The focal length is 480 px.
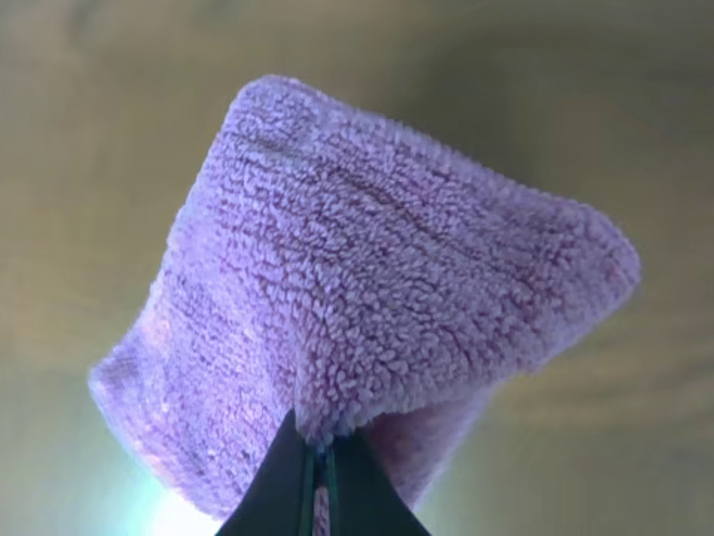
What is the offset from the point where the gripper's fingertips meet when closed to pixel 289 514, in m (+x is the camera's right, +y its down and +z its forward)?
(0.001, -0.004, -0.035)

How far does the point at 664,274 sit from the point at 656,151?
66 millimetres

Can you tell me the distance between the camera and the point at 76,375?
32.0 centimetres

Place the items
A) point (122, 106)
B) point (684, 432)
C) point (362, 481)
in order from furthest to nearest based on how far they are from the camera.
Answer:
point (122, 106), point (684, 432), point (362, 481)

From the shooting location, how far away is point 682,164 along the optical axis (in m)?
0.269

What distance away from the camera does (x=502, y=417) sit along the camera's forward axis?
0.281 m

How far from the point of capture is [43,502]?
12.73 inches

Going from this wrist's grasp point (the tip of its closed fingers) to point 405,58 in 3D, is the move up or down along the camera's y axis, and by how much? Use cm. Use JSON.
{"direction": "up", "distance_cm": 15.9}

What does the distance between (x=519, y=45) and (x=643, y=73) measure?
0.066m

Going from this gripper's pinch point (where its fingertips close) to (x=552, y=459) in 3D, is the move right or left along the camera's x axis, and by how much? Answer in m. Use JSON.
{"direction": "right", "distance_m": 0.117}

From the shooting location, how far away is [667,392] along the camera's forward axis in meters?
0.269

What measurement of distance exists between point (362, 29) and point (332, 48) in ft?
0.069

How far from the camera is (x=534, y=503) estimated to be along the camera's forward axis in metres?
0.278

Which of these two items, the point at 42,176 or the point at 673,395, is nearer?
the point at 673,395

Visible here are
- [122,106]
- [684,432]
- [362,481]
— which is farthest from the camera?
[122,106]

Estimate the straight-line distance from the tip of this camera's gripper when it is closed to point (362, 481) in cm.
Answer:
2.9

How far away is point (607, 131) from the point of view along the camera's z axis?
27.4 centimetres

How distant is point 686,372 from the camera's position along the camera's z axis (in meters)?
0.268

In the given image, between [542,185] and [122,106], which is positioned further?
[122,106]

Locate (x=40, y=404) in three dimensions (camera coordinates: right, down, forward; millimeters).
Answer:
(-227, 98, 324)

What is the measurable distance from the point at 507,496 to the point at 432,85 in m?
0.240

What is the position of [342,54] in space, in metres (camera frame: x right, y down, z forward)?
(-0.009, -0.131, 0.296)

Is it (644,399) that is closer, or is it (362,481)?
(362,481)

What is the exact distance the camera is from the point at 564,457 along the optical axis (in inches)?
10.88

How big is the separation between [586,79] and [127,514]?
0.393 meters

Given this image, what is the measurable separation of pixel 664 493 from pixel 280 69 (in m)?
0.324

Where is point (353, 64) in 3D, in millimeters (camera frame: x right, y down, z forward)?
(-3, -124, 295)
